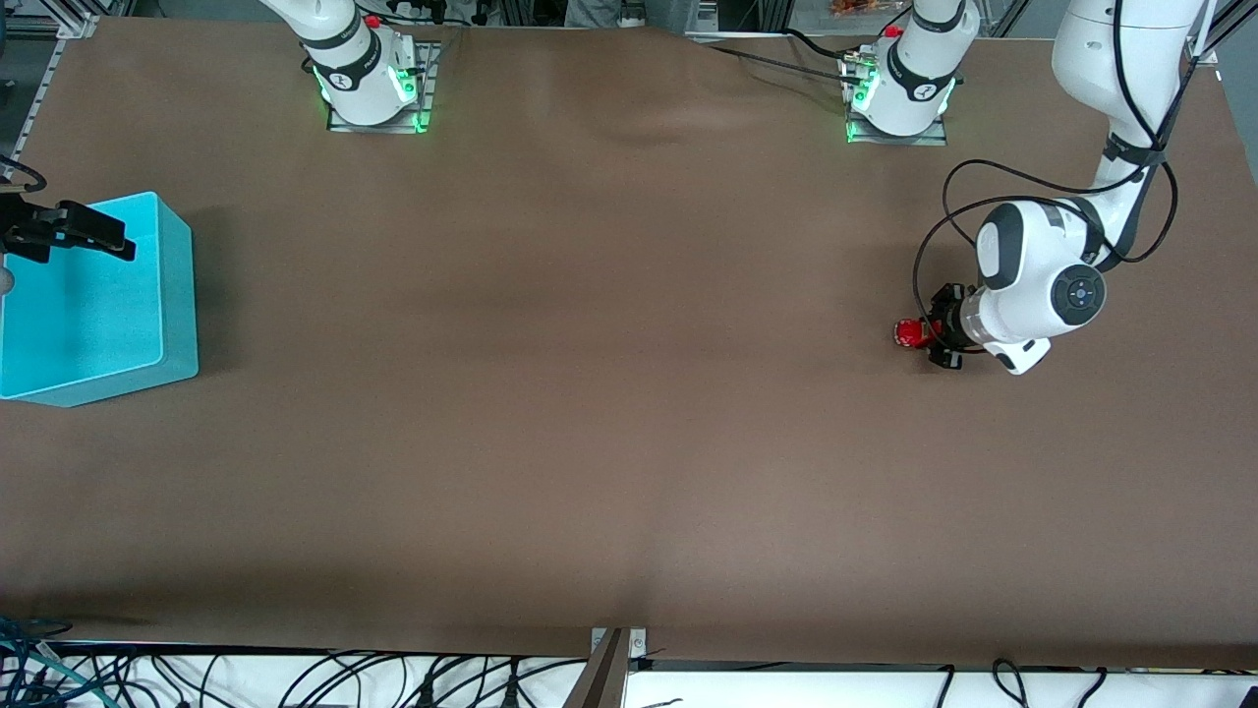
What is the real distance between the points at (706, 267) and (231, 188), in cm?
90.9
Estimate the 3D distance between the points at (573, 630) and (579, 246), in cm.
64.7
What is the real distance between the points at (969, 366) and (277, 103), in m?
1.40
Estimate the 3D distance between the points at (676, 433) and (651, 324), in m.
0.20
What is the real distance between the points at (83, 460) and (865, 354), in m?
1.31
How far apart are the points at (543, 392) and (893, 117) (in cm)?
83.5
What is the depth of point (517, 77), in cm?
128.9
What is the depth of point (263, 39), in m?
1.32
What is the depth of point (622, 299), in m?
1.14
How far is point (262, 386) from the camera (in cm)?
108.5
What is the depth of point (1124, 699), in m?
0.95
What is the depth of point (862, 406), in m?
1.08
